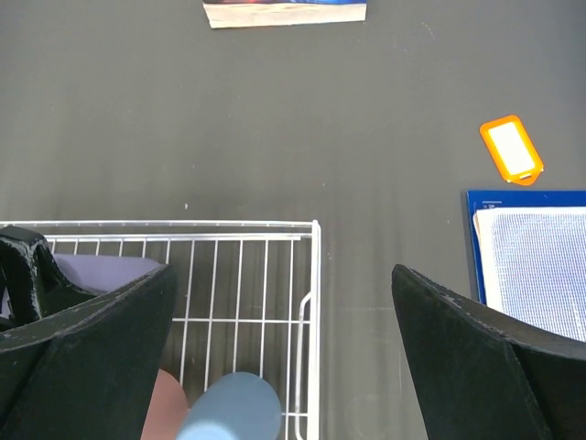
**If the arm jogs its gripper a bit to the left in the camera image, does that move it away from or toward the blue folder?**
away from

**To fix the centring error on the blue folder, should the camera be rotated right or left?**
right

